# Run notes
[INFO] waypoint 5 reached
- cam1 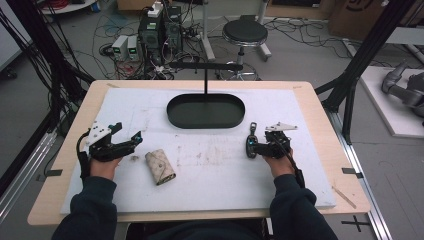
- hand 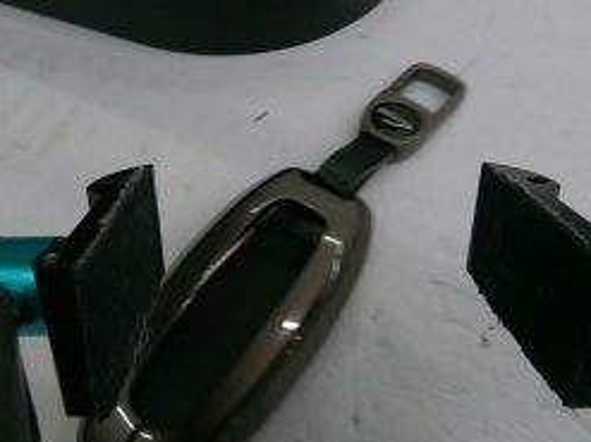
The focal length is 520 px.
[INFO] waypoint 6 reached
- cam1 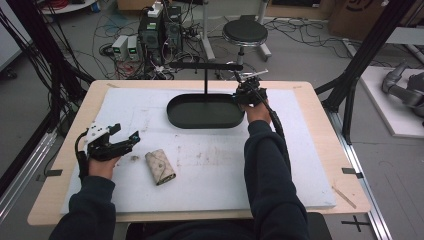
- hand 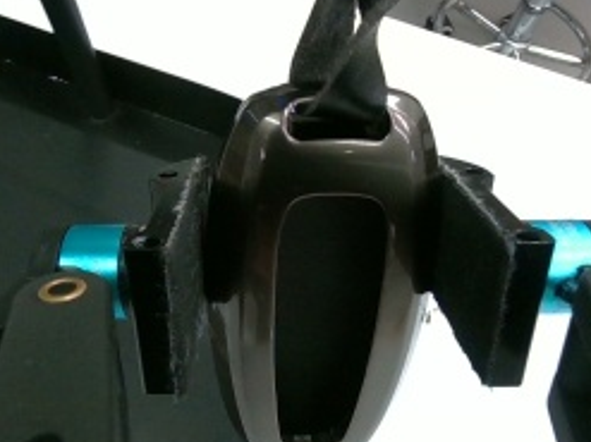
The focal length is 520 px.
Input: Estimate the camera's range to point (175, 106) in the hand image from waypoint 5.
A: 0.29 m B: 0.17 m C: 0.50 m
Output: B
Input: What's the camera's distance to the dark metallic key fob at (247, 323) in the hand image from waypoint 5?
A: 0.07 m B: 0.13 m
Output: B
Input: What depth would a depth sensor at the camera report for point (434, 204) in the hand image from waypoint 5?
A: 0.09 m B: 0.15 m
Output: B
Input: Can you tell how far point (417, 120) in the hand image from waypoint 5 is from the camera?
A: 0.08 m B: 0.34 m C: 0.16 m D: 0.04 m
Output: C
